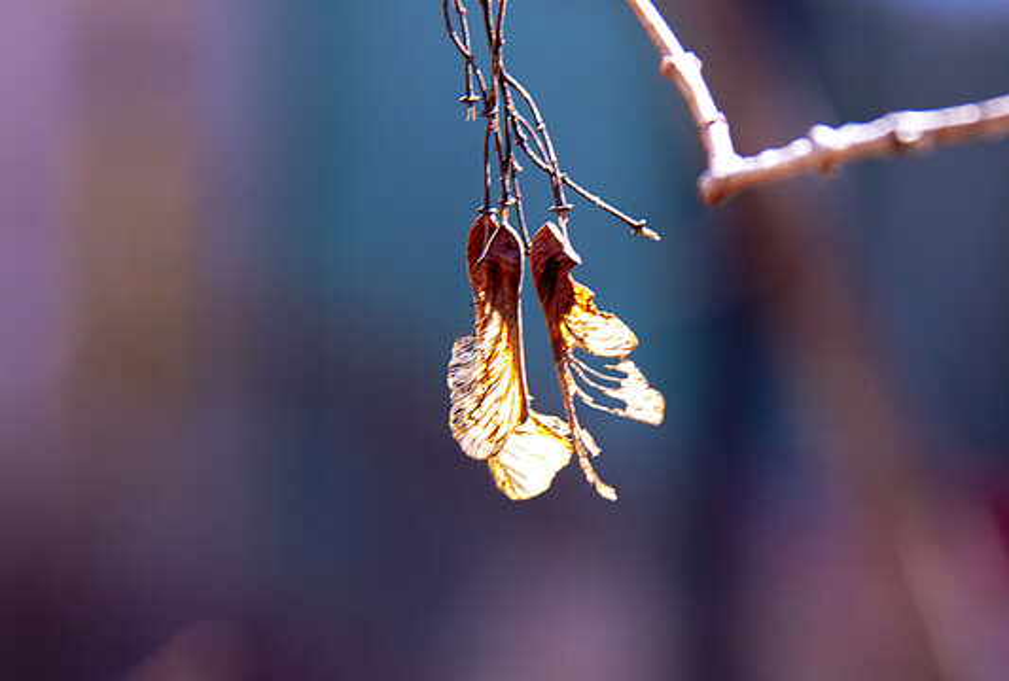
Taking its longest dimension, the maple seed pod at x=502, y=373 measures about 37 mm.
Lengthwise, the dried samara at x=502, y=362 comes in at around 35 mm.
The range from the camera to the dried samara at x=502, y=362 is 197 mm.
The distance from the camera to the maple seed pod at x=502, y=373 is 197 mm.
